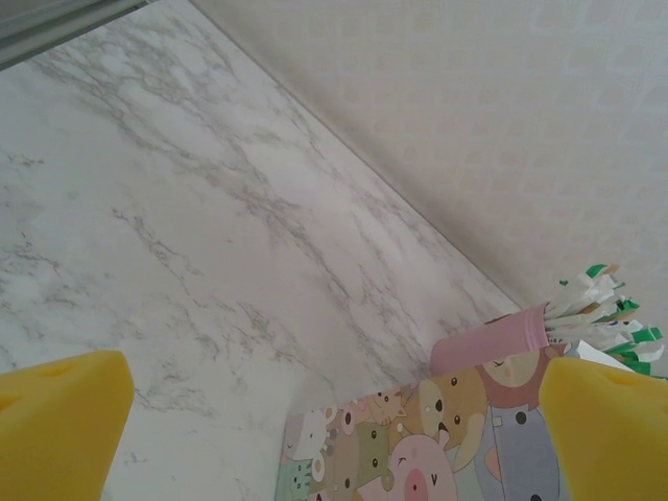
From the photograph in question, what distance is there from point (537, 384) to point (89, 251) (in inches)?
13.07

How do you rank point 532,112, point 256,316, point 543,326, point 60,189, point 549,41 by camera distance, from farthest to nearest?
point 532,112 → point 549,41 → point 543,326 → point 256,316 → point 60,189

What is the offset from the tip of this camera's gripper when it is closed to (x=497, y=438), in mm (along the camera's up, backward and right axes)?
(-65, -108, 82)

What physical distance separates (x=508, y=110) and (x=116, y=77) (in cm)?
47.8

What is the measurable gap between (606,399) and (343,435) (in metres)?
0.257

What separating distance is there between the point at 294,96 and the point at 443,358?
424 millimetres

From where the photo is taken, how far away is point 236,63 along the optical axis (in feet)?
1.804

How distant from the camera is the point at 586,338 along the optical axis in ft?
1.261

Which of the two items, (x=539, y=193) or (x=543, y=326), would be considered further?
(x=539, y=193)

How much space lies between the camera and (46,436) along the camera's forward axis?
69 mm

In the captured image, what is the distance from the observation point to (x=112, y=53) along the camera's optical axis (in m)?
0.427

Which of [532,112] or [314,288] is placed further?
[532,112]

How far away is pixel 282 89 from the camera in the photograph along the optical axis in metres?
0.589

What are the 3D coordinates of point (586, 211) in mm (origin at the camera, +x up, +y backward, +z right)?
(58, -612, 386)

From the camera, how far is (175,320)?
0.350m

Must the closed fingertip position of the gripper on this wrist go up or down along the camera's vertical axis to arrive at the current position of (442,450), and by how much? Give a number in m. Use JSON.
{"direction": "down", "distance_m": 0.083}

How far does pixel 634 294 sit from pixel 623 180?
24.6 cm

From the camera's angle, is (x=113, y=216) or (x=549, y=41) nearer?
(x=113, y=216)

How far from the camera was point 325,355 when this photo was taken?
43.3cm

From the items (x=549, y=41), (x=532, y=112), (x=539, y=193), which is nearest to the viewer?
(x=549, y=41)

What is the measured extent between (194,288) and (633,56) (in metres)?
0.542

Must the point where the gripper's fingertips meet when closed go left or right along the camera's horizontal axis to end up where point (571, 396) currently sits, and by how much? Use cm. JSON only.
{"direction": "right", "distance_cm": 4.8}

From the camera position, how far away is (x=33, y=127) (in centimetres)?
34.4

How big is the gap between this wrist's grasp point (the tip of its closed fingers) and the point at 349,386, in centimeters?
35.9

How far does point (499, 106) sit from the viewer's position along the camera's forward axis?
54.4 cm

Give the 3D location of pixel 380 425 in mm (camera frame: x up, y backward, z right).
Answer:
(-119, -274, 33)

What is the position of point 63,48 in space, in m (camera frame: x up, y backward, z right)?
(0.196, -0.393, -0.263)
